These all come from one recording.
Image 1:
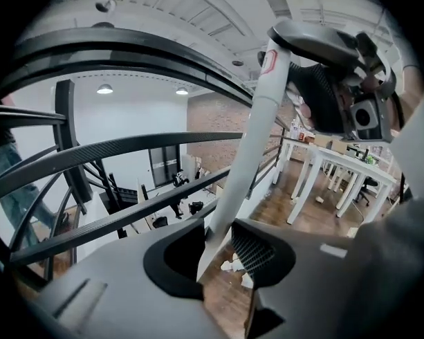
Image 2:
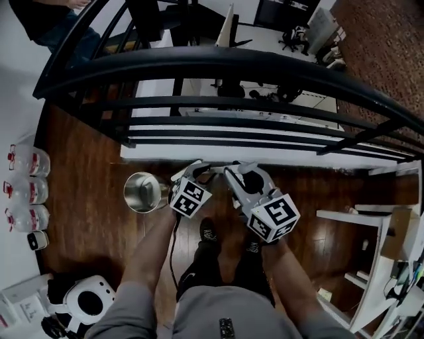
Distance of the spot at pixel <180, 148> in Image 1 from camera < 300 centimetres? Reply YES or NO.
NO.
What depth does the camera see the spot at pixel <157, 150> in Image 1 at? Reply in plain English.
550 centimetres, roughly.
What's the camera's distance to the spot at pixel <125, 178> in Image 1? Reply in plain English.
I'd say 436 centimetres.
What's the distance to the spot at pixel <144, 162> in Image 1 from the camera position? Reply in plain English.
It's roughly 494 centimetres from the lens.
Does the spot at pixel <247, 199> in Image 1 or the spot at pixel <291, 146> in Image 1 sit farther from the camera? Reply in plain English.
The spot at pixel <291, 146> in Image 1 lies farther out.
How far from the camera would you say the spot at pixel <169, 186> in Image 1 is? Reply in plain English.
Somewhere near 636 centimetres.
